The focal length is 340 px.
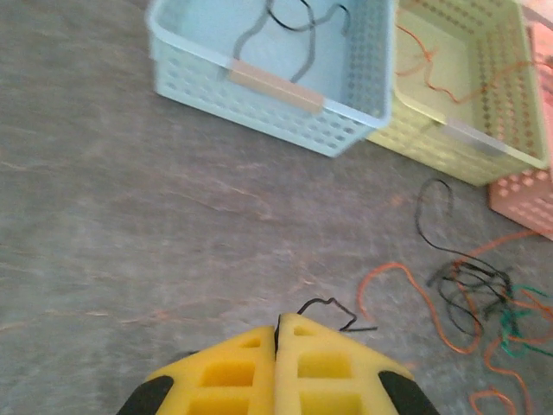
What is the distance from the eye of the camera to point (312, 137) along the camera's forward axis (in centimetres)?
33.3

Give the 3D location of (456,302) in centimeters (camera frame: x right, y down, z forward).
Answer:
(19.8, 10.1, 36.2)

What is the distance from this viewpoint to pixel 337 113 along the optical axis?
27.8 centimetres

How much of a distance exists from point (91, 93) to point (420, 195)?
1.171ft

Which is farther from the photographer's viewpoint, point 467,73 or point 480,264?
point 467,73

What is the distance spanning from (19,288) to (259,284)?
174mm

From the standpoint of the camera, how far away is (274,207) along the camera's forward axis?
32.2cm

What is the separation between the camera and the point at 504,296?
1.274ft

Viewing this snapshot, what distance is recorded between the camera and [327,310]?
0.306m

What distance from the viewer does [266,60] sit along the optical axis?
37.6 centimetres

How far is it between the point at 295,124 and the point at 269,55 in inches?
4.57

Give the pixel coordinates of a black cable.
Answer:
[328, 301]

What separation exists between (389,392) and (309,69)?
390 mm

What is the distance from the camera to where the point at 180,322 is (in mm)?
259

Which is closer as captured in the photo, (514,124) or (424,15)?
(514,124)

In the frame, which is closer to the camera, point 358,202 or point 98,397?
point 98,397

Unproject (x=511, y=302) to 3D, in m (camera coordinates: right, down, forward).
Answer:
(0.276, 0.109, 0.389)

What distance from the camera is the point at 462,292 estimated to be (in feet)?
1.211
